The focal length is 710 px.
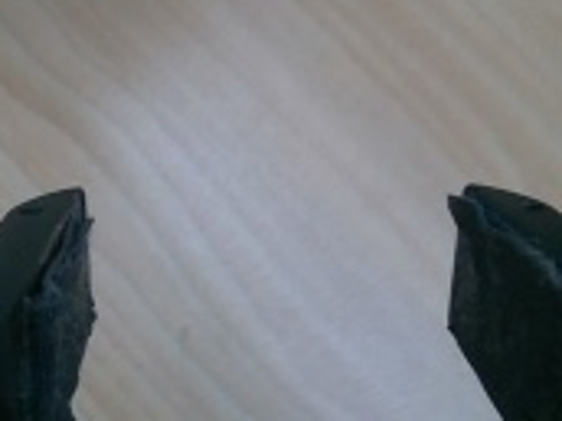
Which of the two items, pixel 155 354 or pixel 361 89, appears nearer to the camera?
pixel 155 354

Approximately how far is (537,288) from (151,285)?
5.61 inches

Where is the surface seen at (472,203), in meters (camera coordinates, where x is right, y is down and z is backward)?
(0.025, -0.001, -0.098)

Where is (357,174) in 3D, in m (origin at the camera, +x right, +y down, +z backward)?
(0.025, -0.012, -0.241)

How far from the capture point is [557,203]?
0.840ft

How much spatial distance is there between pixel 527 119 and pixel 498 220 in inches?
7.47

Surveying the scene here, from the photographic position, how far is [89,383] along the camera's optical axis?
19.2 centimetres

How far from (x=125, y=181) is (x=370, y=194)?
81mm

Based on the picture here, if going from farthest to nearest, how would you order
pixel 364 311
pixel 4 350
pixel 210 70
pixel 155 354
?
pixel 210 70 > pixel 364 311 > pixel 155 354 > pixel 4 350

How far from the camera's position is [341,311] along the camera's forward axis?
0.220 metres

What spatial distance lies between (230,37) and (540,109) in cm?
11.8

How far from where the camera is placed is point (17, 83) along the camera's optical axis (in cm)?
22.3

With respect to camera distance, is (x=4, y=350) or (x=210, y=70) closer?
(x=4, y=350)

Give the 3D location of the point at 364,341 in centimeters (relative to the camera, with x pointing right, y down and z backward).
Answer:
(2.4, 3.9, -21.8)

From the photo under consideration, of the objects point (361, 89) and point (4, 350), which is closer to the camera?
point (4, 350)

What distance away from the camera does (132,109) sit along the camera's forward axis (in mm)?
229

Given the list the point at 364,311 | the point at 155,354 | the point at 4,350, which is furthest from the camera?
the point at 364,311

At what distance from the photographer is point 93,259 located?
20.5cm

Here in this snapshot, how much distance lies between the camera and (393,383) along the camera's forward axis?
0.707 feet

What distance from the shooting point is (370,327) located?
0.724 ft

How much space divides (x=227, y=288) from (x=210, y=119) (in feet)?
0.192

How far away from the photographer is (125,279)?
8.13 inches

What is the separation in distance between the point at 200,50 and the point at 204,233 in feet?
0.224
